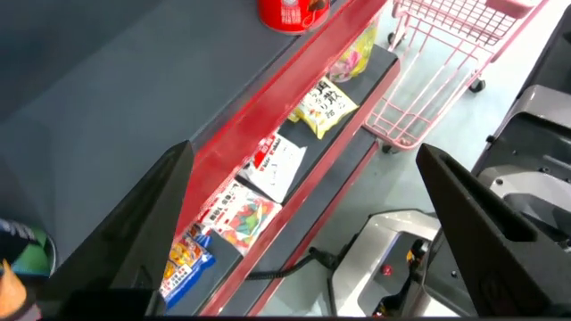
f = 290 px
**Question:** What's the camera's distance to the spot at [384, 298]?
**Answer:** 0.828 metres.

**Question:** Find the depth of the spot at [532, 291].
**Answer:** 0.067 metres.

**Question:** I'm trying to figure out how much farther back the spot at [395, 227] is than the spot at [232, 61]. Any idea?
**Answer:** 0.652 metres.

